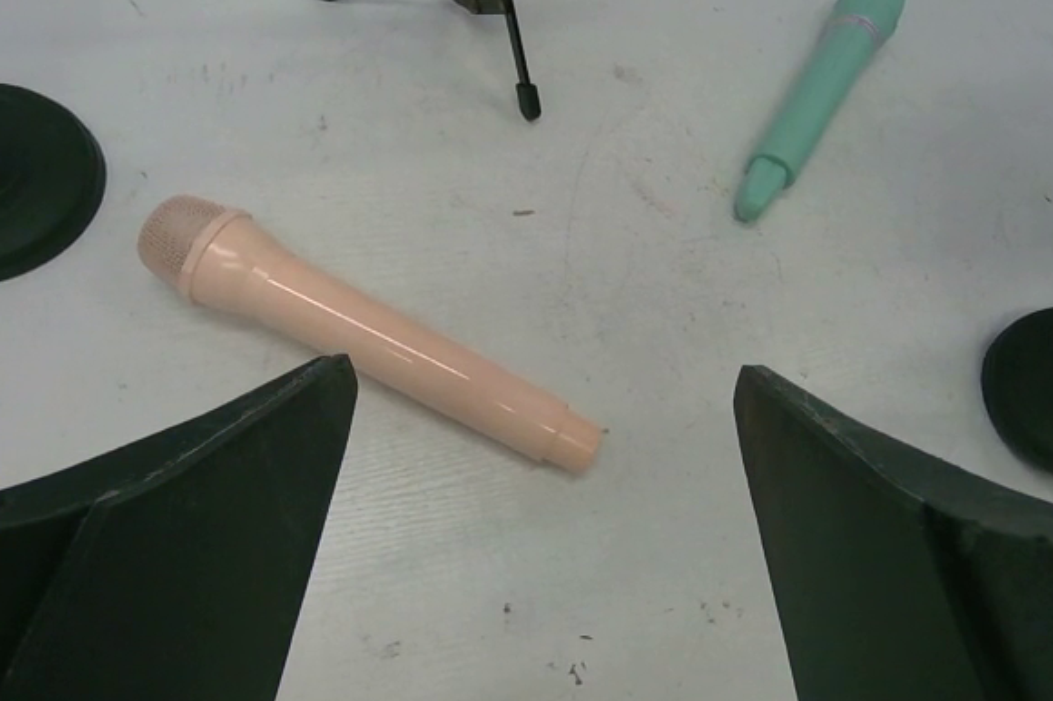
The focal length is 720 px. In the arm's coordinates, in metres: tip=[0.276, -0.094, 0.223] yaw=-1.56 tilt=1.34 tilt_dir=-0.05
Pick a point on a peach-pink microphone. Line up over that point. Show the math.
Peach-pink microphone: at (369, 336)
Spot straight below the gripper: (461, 519)
Error right in the picture ≈ -0.050 m
Error up in the picture ≈ 0.075 m
Picture right, in the arm's axes = (cos(yaw), sin(yaw)) = (cos(-1.56), sin(-1.56)) = (0.011, -1.000)
Picture up, in the arm's axes = (-sin(yaw), cos(yaw)) = (1.000, 0.011)
Move = error right × picture right + error up × picture up = -0.050 × (0.011, -1.000) + 0.075 × (1.000, 0.011) = (0.074, 0.051) m
Goal = tip + move = (0.276, -0.094) + (0.074, 0.051) = (0.350, -0.043) m
Length of the move = √(0.074² + 0.051²) = 0.090 m
Lined up before the move (within 0.02 m)? 0.090 ≥ 0.02, so no
